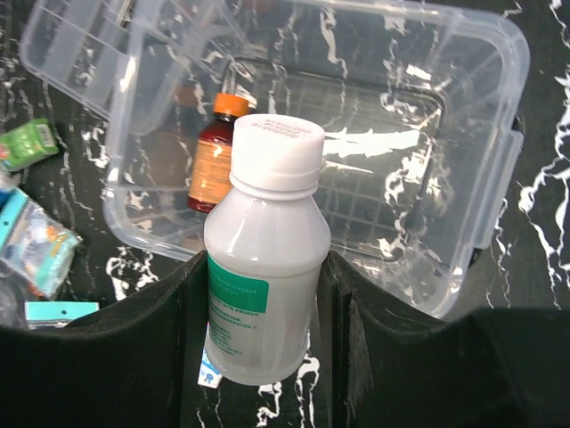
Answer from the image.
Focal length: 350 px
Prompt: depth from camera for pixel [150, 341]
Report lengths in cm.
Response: ~7.1 centimetres

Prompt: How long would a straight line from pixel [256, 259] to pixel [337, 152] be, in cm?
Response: ~21.3 centimetres

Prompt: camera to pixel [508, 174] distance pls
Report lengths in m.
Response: ~0.182 metres

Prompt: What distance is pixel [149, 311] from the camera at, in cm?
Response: ~8.1 centimetres

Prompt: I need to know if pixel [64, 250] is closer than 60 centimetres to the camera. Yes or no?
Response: Yes

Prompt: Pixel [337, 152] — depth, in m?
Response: ~0.308 metres

